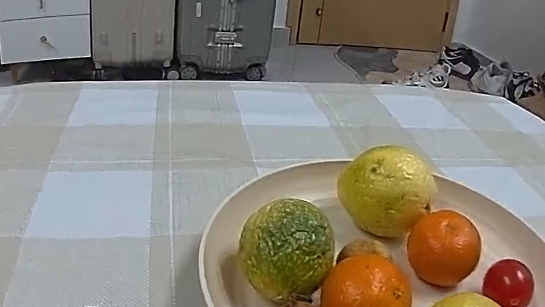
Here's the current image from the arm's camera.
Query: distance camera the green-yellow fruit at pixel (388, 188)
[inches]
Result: 10.0 in
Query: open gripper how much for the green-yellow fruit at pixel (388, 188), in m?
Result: 0.048 m
